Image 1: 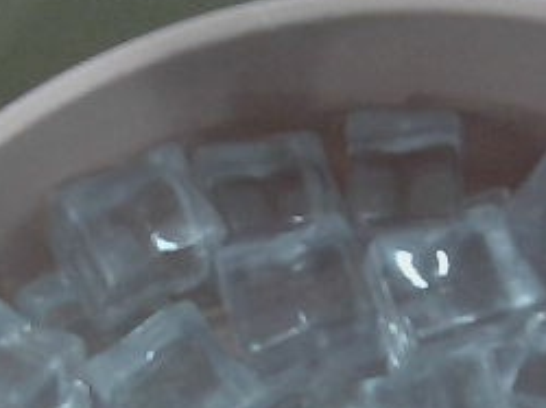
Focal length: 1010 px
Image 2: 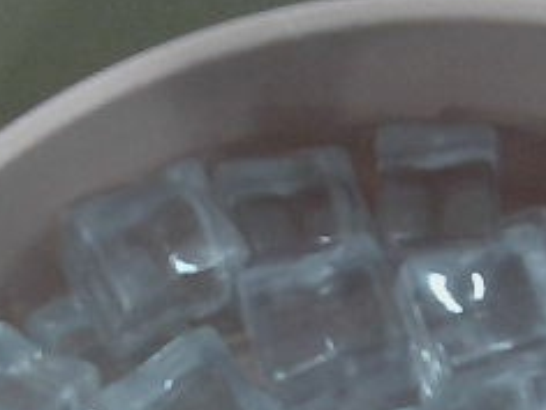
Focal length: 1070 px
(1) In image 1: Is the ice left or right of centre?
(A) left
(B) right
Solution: B
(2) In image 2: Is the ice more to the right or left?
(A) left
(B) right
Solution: B
